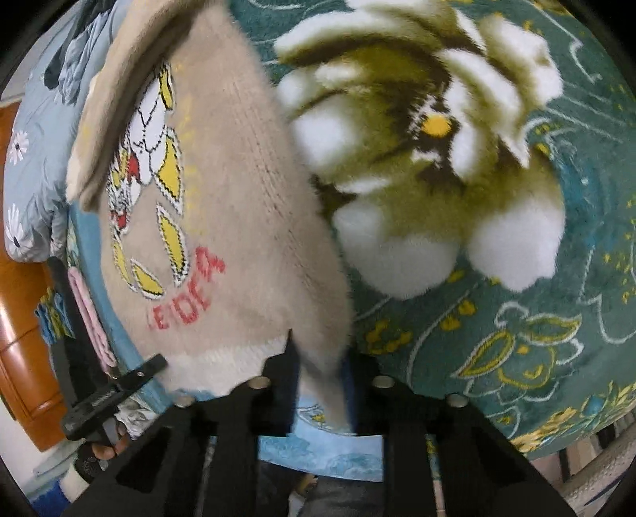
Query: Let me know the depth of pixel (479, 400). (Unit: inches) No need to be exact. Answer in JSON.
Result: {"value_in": 3}
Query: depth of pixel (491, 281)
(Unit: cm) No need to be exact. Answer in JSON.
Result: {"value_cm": 7}
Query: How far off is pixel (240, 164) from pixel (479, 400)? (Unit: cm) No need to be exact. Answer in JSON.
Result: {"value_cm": 16}
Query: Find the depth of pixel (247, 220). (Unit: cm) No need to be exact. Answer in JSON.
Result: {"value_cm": 11}
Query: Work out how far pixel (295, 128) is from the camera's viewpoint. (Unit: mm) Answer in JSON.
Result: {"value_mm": 84}
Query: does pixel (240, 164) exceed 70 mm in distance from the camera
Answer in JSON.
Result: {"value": true}
